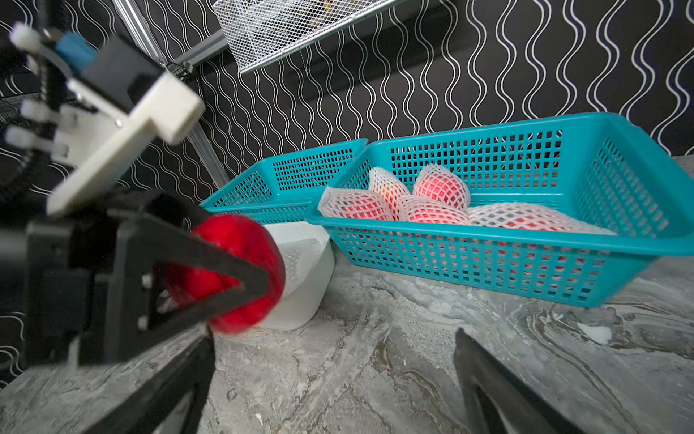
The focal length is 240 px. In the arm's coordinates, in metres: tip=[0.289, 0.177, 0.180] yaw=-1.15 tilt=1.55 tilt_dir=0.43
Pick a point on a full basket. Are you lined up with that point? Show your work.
Full basket: at (488, 234)
Going straight down, the gripper lands: below the picture
Offset right in the picture ≈ 0.117 m
Offset up in the picture ≈ 0.116 m
Picture right, in the arm's axes = (cos(yaw), sin(yaw)) = (cos(-1.15), sin(-1.15)) = (0.408, -0.913)
Picture up, in the arm's axes = (-sin(yaw), cos(yaw)) = (0.913, 0.408)
Move = offset right · picture right + offset up · picture up = 0.117 · (0.408, -0.913) + 0.116 · (0.913, 0.408) = (0.154, -0.059) m
Target = tip + move = (0.289, 0.177) + (0.154, -0.059) = (0.443, 0.118) m
Distance to move = √(0.154² + (-0.059)²) = 0.165 m
Lined up (within 0.02 m)? 0.165 ≥ 0.02, so no
